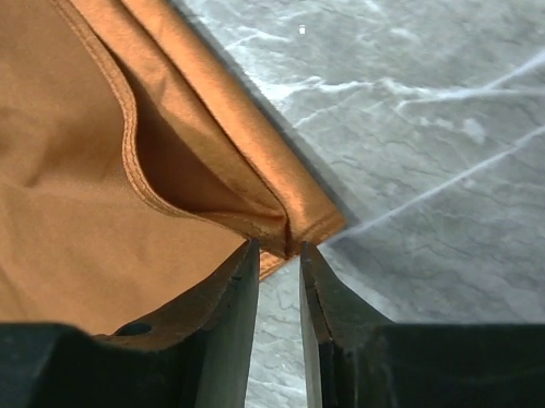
the cloth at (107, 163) side relative to gripper (left/right): Left
the cloth forward distance from tips along the gripper's pointing direction: 5 cm
